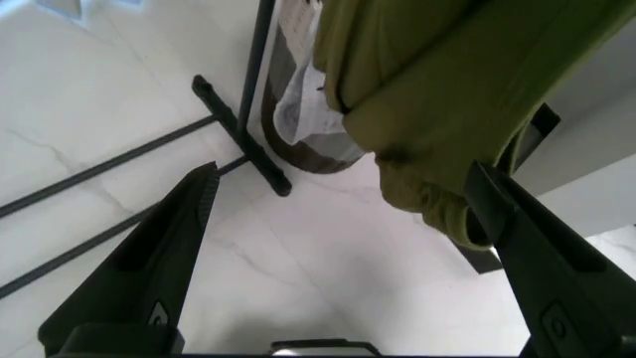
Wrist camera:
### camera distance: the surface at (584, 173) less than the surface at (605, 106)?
yes

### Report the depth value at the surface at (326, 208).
86.6 centimeters

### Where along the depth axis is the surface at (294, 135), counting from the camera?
54.5 centimeters

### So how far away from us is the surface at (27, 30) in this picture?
80.2 centimeters

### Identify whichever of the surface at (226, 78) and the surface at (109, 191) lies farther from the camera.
the surface at (226, 78)

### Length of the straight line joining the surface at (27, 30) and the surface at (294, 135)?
80.0 centimeters

